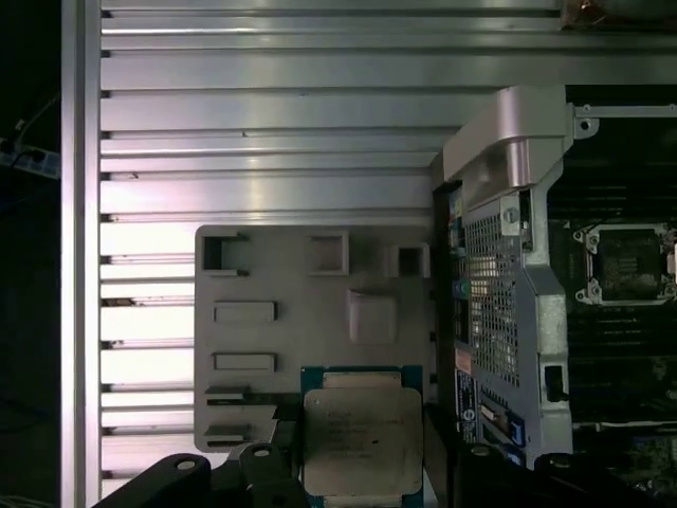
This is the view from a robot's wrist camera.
[request] am i right that the socket located at (624, 260) is further from camera than the cpu located at (361, 432)
[reply] Yep.
[request] please estimate depth for the spot at (17, 197)
Answer in a sentence.
[reply] The depth of the spot at (17, 197) is 115.8 centimeters.
[request] which one is more distant the spot at (48, 220) or the spot at (668, 231)
Answer in a sentence.
[reply] Between the spot at (668, 231) and the spot at (48, 220), the one that lies farther from the camera is the spot at (48, 220).
